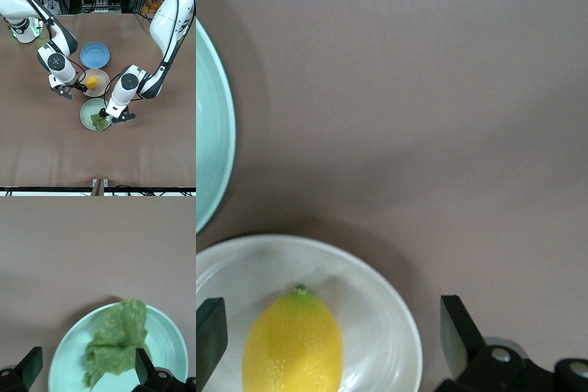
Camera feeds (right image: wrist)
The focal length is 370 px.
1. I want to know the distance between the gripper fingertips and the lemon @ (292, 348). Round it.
3 in
